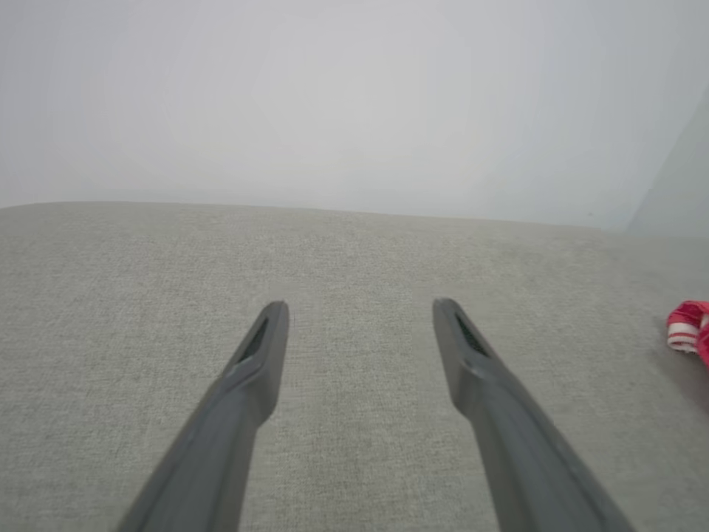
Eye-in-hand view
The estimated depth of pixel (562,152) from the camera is 0.611 meters.
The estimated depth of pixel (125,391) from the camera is 0.201 meters.
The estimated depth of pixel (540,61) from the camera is 0.517 meters.
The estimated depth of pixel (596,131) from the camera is 0.598 meters.
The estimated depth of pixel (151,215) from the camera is 0.374 meters.
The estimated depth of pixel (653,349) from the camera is 0.268 meters.
